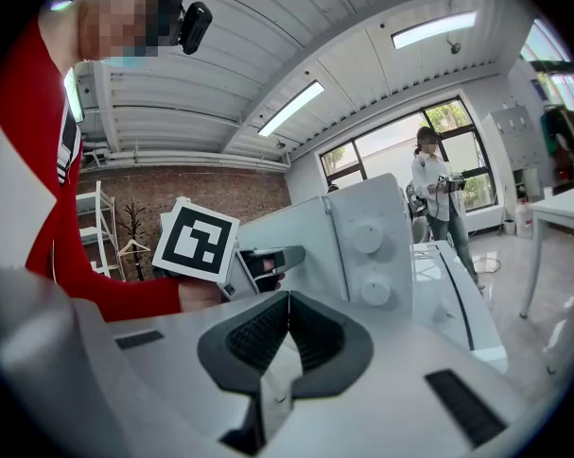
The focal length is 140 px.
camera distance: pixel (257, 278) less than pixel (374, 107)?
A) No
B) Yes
B
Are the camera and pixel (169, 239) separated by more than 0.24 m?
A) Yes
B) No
B
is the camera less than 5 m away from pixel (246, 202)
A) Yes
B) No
A
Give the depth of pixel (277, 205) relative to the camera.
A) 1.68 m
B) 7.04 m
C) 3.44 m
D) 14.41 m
C
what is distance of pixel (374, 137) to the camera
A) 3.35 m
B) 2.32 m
B
